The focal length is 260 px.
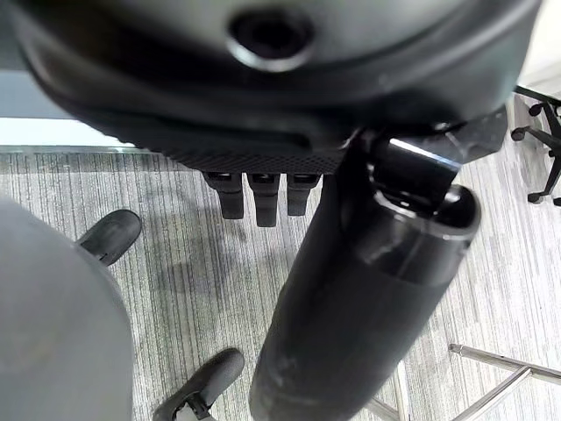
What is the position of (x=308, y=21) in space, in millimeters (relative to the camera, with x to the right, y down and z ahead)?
(2, -32, 43)

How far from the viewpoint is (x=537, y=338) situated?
3.803 feet

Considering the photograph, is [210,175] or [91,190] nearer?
[210,175]

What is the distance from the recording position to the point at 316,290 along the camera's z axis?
0.221ft

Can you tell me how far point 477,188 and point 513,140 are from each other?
41.1 cm

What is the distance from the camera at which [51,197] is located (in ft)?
1.618

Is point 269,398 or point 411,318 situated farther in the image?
point 269,398

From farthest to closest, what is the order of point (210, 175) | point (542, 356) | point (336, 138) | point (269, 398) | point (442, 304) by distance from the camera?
point (542, 356) > point (442, 304) > point (210, 175) > point (269, 398) > point (336, 138)

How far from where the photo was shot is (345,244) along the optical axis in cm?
5.8

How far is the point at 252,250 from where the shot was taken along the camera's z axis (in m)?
0.632

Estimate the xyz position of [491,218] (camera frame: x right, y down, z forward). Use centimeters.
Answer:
(81.0, -1.2, 109.1)

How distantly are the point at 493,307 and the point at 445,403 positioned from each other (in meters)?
0.422

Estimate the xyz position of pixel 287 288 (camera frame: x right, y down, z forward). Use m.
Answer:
(-0.002, 0.021, 0.081)

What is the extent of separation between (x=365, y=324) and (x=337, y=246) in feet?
0.071

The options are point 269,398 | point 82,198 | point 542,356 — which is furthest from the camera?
point 542,356

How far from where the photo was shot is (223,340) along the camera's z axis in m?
0.585

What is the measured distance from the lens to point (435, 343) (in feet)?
2.801

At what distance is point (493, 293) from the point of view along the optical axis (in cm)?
104.0

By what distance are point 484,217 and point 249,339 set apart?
101.9 cm

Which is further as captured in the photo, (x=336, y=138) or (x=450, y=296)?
(x=450, y=296)

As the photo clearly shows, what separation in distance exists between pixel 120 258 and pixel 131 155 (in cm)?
21.0

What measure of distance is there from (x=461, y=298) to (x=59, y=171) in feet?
3.881

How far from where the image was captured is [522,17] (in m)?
0.048
